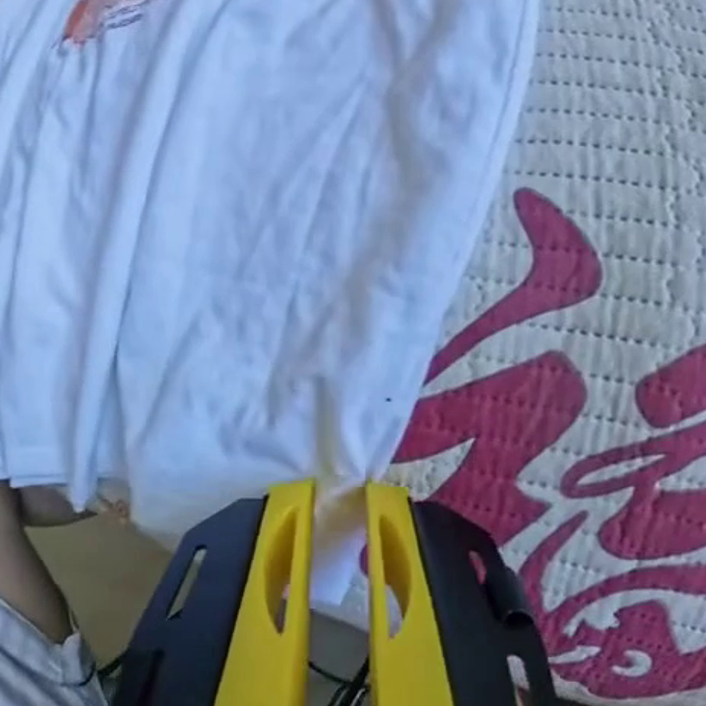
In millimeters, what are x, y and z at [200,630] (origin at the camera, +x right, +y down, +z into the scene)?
(-29, 48, 63)

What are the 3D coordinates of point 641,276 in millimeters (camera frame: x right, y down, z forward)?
(101, -34, 137)

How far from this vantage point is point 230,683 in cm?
5.3

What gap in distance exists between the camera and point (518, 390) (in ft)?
0.500

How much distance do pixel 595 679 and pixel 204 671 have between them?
0.187 meters

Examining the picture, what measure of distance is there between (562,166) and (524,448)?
108 mm

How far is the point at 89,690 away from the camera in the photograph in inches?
9.74

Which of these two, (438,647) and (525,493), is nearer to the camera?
(438,647)

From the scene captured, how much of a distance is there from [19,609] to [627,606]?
0.458 meters

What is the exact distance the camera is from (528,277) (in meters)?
0.153

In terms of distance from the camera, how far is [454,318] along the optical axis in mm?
163

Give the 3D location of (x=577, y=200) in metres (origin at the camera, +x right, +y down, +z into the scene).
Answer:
(0.080, -0.061, 0.148)

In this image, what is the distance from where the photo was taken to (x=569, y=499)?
14.2cm

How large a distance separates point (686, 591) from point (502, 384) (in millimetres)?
112

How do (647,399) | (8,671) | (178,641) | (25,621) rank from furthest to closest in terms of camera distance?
(25,621) > (8,671) > (647,399) > (178,641)

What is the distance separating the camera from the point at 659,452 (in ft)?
0.422

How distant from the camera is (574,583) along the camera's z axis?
5.49 inches

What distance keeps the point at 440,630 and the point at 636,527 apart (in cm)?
11.3

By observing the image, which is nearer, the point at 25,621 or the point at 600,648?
the point at 600,648

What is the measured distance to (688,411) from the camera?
0.413 feet

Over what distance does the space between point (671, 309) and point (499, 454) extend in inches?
3.30

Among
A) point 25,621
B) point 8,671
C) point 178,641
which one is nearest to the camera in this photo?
point 178,641
